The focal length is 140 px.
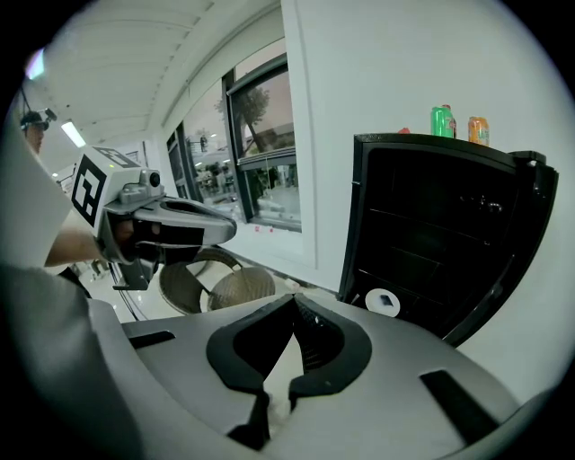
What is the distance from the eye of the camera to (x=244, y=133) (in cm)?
116.3

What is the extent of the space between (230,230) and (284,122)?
3.789ft

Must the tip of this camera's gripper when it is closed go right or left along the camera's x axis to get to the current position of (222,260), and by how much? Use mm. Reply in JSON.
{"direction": "left", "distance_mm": 437}

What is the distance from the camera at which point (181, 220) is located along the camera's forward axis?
0.099 metres

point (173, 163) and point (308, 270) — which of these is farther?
point (173, 163)

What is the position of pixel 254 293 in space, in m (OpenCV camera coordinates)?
(-0.189, 0.327, 0.621)

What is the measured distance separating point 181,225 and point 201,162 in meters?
2.392

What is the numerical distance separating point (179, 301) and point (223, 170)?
1624mm

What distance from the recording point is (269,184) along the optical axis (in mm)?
1289

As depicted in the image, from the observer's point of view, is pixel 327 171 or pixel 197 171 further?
pixel 197 171

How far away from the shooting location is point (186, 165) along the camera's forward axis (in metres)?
2.065

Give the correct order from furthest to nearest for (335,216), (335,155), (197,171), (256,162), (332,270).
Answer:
(197,171) > (256,162) > (332,270) > (335,216) > (335,155)

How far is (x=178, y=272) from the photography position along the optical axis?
49.5 cm

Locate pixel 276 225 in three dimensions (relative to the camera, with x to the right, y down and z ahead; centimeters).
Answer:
(-16.8, -2.0, 135.4)

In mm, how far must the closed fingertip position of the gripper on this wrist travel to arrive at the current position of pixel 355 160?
299

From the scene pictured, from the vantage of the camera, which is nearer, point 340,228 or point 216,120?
point 340,228

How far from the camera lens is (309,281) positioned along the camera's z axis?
3.385 feet

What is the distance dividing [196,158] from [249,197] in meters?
1.425

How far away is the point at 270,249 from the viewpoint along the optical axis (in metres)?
1.130

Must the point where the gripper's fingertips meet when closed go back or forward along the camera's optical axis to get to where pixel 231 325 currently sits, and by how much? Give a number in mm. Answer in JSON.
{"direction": "back", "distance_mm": 52}

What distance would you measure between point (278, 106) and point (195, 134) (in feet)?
5.451

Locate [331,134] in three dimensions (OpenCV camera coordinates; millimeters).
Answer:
(177, -423, 540)

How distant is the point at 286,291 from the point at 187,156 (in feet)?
9.421

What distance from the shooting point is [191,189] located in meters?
2.233

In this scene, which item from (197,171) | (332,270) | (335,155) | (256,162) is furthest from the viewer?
(197,171)

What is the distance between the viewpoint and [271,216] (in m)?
1.485

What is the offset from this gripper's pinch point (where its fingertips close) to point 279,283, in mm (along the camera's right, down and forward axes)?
(-108, 440, 1030)
